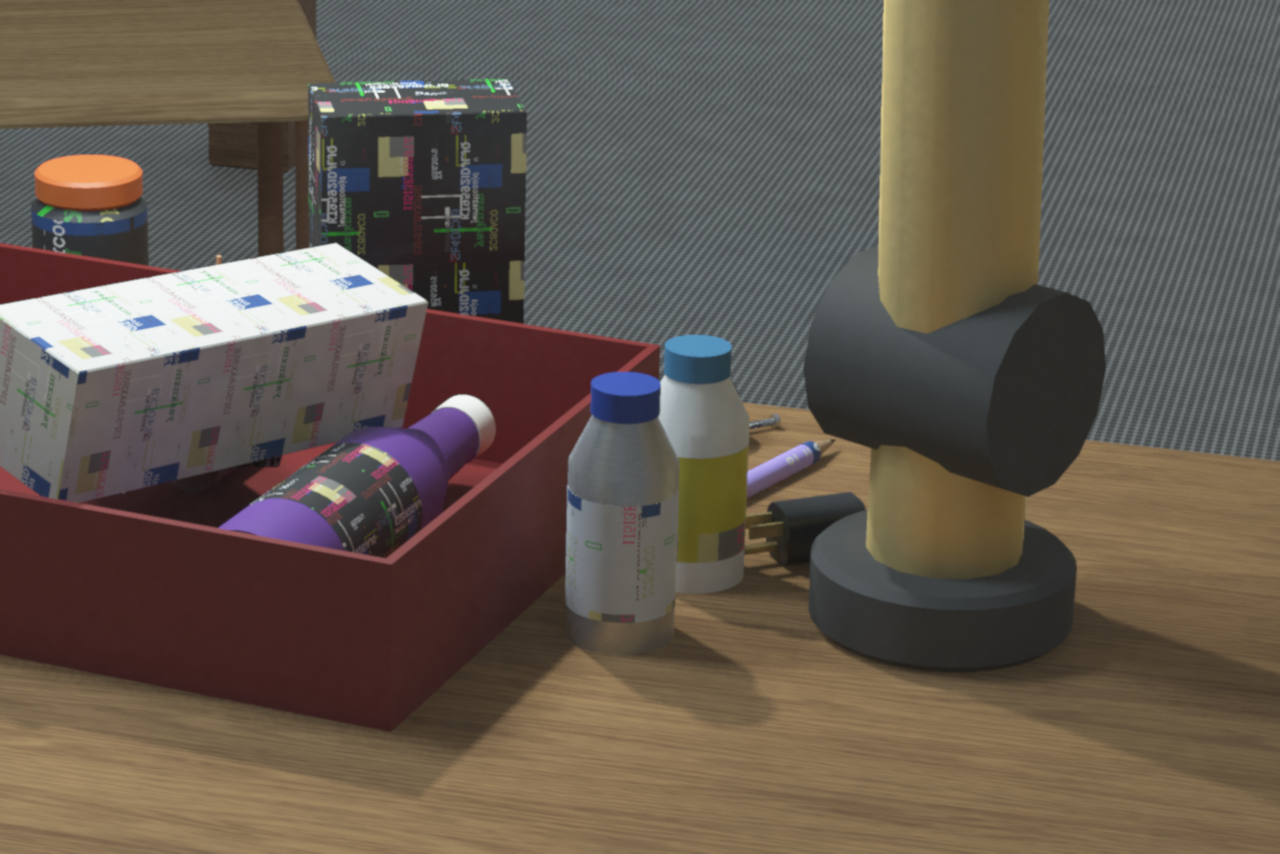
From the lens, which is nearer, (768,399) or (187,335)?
(187,335)

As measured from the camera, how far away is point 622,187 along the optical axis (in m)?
4.857

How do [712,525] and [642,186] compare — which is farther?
[642,186]

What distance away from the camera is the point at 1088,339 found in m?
1.577

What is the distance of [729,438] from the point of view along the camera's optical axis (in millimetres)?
1635

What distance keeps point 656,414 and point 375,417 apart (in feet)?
0.592

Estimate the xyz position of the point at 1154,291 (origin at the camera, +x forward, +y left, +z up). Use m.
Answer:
(4.501, -0.632, 0.167)

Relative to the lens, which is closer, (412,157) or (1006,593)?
(1006,593)

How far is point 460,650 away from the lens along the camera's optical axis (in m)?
1.568

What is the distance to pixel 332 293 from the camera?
65.72 inches

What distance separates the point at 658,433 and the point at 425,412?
256mm

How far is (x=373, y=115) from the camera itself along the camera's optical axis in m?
1.781

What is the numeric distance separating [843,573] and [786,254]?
3.024 meters

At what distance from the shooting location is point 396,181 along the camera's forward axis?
70.64 inches

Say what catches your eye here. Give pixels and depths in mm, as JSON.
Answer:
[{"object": "box", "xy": [201, 370], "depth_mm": 1596}]

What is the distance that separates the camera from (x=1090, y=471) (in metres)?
1.814

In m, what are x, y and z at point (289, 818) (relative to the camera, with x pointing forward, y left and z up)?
(1.434, 0.137, -0.153)

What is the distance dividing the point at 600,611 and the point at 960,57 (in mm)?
287
